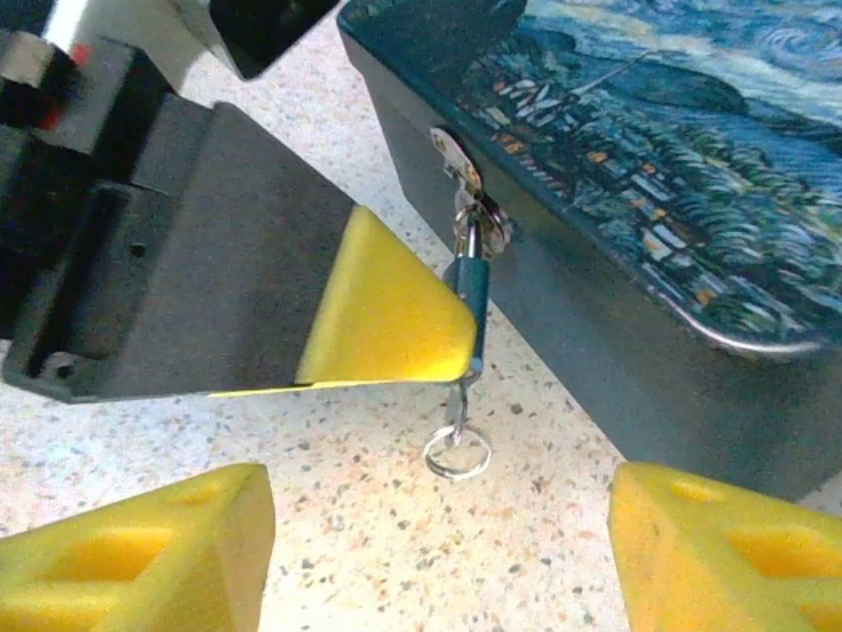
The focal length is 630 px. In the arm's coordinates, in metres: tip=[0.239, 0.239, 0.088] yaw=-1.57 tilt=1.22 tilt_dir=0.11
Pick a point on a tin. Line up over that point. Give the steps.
Tin: pixel (685, 112)
Going straight down, the gripper lands at: (543, 624)
Error right in the image ≈ 0.053 m
Error up in the image ≈ 0.068 m
Image right, in the arm's axes = (cos(yaw), sin(yaw)) = (cos(-1.57), sin(-1.57)) = (0.001, -1.000)
Image up, in the arm's axes = (-sin(yaw), cos(yaw)) = (1.000, 0.001)
Move = error right × image right + error up × image up = 0.053 × (0.001, -1.000) + 0.068 × (1.000, 0.001) = (0.068, -0.053) m
New position = tip + move = (0.239, 0.239) + (0.068, -0.053) = (0.307, 0.186) m
Length of the move = √(0.068² + (-0.053)²) = 0.086 m
Lined up before the move (within 0.02 m)? 0.086 ≥ 0.02, so no
